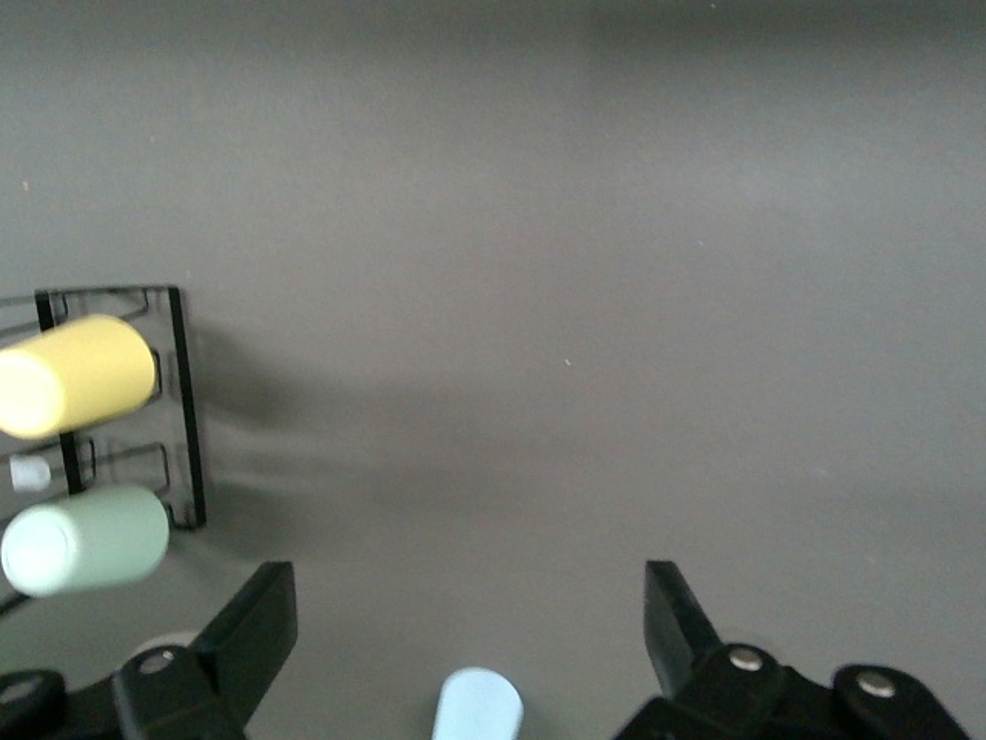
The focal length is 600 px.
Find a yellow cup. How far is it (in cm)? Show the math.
Pixel: (83, 373)
Edge pixels: (57, 328), (85, 424)
Apparent size = sqrt((85 - 57)^2 + (424 - 328)^2) = 100 px
Real size: about 7.2 cm
Depth = focal length * real size / apparent size = 600 * 7.2 / 100 = 43.2 cm
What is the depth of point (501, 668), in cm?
54.7
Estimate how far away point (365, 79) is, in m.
0.46
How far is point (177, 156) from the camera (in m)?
0.49
